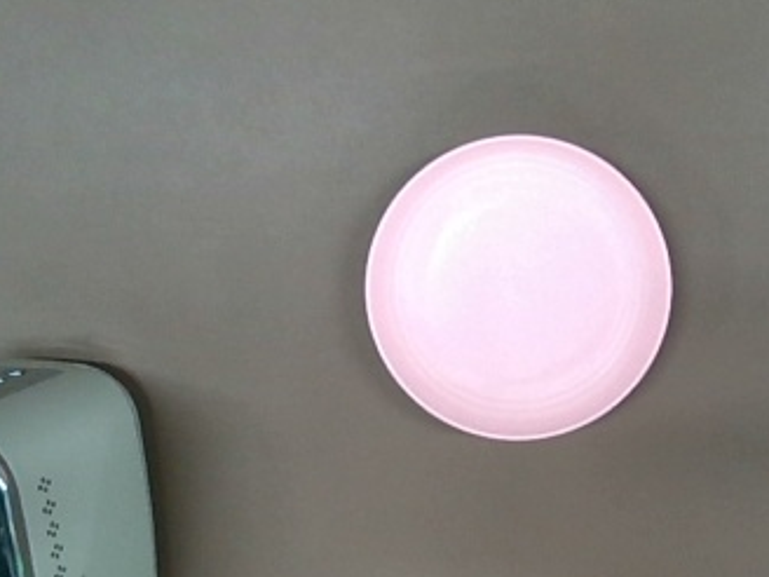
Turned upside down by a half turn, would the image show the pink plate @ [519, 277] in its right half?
No.

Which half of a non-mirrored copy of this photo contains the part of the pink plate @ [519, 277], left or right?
Right.

